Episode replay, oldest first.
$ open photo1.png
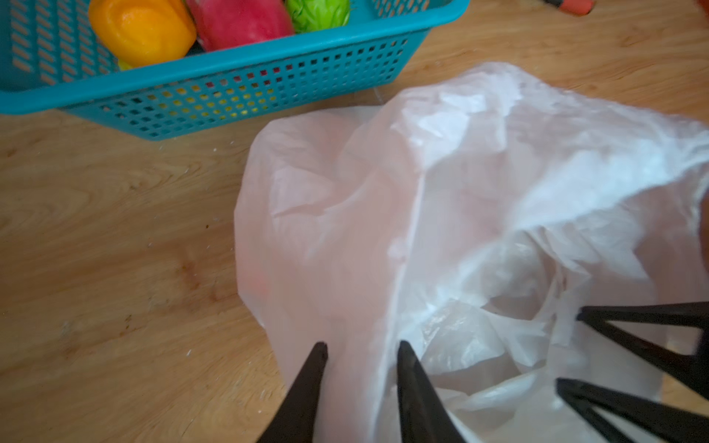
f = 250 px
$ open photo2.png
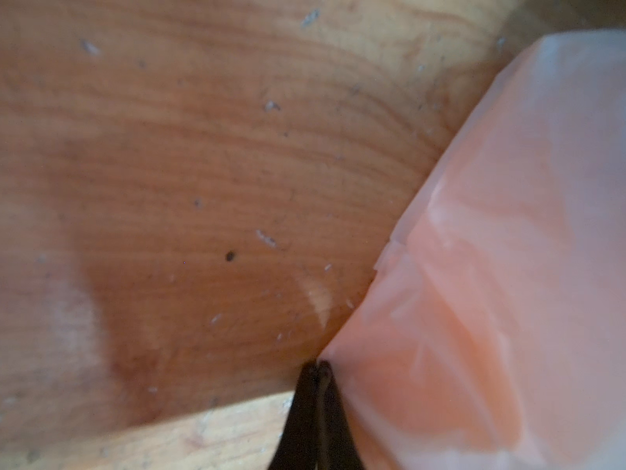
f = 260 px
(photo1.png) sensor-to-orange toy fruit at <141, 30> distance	20.1 centimetres
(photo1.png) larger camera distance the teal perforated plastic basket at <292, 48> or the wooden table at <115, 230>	the wooden table
